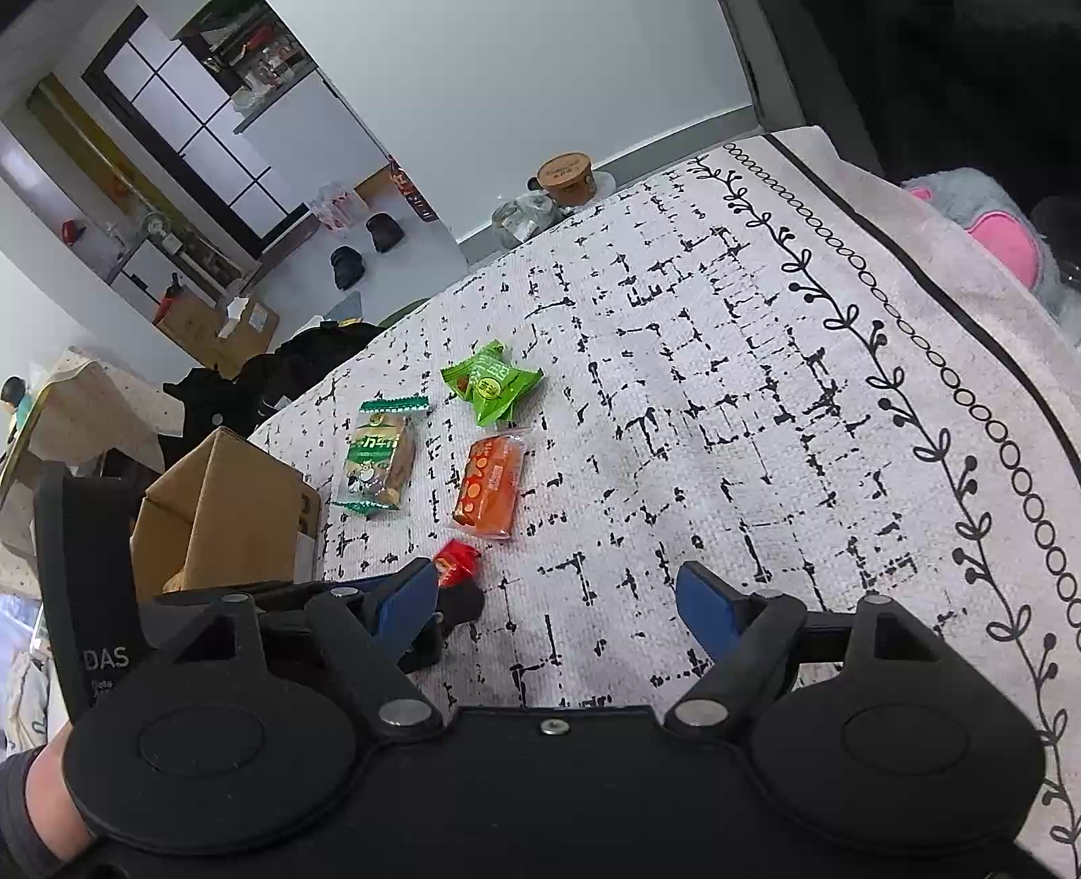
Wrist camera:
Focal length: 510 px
To reach the patterned cloth located at column 763, row 398, the cardboard box located at column 227, row 517 would have to move horizontally in the image, toward the right.
Left/right direction to push the patterned cloth located at column 763, row 398 to the bright green candy pack located at column 482, row 379: left.
Left/right direction to push the orange jelly pack located at column 486, row 499 to the cardboard box located at column 227, row 517: left.
Sliding the bright green candy pack located at column 482, row 379 over to the cardboard box located at column 227, row 517 would move it in the image in this vertical direction: down.
